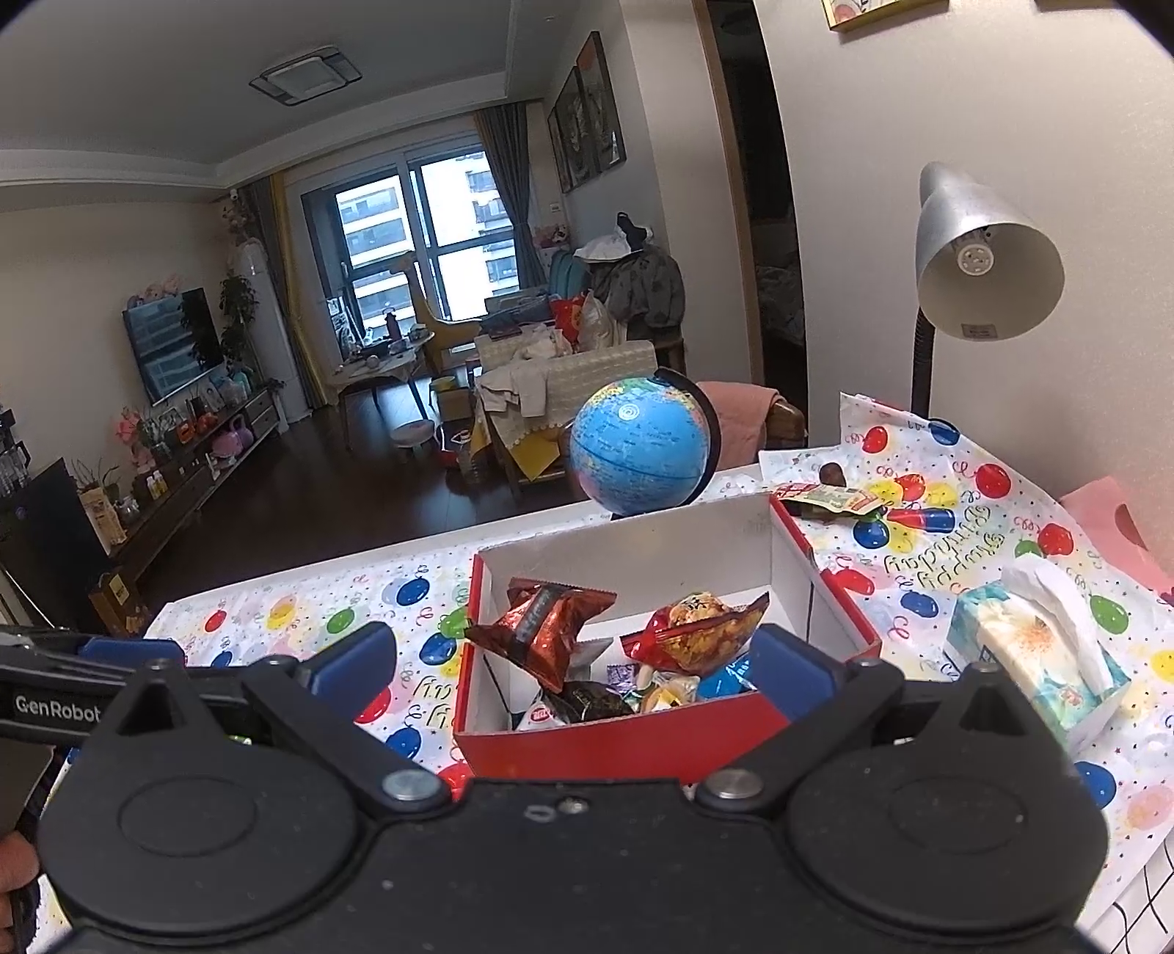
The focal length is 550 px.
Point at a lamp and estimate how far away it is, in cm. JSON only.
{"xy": [988, 269], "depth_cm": 33.3}
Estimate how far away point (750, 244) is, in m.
1.989
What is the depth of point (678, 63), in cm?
160.4
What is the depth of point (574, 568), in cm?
50.6
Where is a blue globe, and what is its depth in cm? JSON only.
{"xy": [642, 432], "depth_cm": 48.3}
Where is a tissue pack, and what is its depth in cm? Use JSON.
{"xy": [996, 624], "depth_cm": 31.9}
